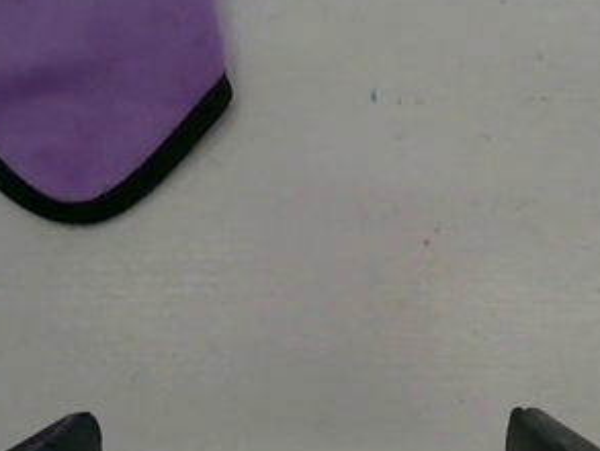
quick q: point (66, 158) under 60 centimeters from the cam?
yes

Please tell me the depth of point (355, 361) as seen from the camera.
30.3 centimeters

Find the depth of point (455, 93).
32.3 centimeters

Compute the norm of the vector from point (66, 158) to point (455, 93).
15.7 centimeters

What's the camera's distance to point (236, 343)?
30.8 centimeters

How far apart are point (236, 343) and point (5, 380) in real space, point to point?
9.1 centimeters

Can you tell if point (574, 306) is more than 40 centimeters away from the camera?
no

How far does point (316, 322) lie from the point of view of this shot?
30.8 centimeters

